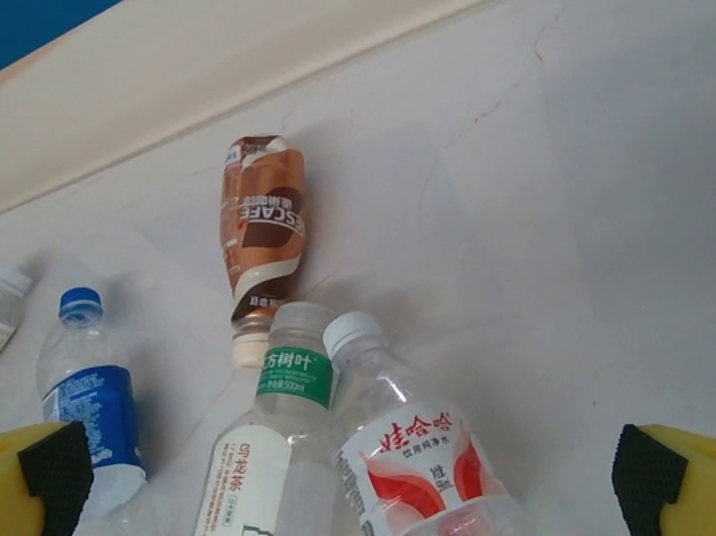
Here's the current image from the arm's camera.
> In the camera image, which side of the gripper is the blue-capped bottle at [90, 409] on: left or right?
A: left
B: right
A
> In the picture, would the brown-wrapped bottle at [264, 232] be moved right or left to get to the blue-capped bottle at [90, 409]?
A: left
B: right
A
